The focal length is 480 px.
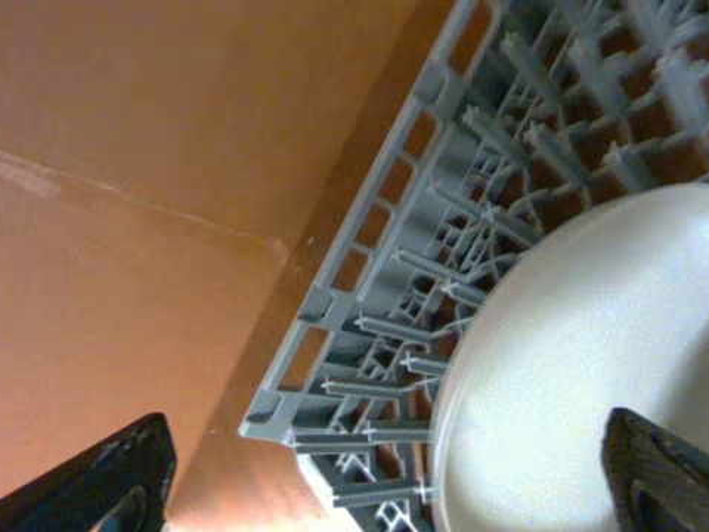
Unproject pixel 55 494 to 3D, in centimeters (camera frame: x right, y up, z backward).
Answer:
(-4.0, -3.1, -6.7)

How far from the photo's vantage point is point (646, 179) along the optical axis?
0.30 meters

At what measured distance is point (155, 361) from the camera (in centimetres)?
53.7

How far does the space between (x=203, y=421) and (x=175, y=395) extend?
61 mm

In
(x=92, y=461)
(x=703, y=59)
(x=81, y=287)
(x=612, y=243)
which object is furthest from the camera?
(x=81, y=287)

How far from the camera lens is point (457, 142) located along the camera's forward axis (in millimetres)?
384

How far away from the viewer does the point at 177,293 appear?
0.52 metres

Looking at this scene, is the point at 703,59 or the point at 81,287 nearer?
the point at 703,59

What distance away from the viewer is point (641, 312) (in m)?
0.23

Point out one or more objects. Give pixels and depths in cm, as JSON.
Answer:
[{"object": "pale plate", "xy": [613, 355], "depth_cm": 23.2}]

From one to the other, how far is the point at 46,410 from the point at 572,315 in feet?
1.67

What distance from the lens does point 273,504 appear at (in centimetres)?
49.5

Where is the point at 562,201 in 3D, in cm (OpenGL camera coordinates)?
(15.3, 4.7, -34.2)

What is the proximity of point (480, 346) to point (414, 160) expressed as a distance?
0.713 ft

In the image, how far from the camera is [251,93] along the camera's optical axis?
468 millimetres

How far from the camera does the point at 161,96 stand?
43.2cm

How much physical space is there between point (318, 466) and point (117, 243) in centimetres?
27.7

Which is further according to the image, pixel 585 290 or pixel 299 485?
pixel 299 485
